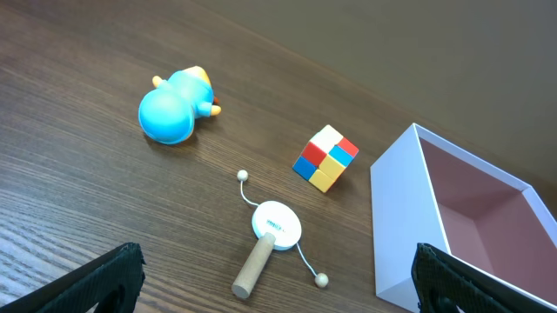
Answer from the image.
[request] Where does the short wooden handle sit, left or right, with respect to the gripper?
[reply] The short wooden handle lies to the gripper's left.
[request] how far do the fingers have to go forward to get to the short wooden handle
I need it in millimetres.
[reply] Moving straight along its axis, the tool tip reaches the level of the short wooden handle after 80 mm.
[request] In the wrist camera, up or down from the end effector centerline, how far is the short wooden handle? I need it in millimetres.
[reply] Aligning the fingers with the short wooden handle, as seen in the wrist camera, takes a vertical move of 106 mm down.
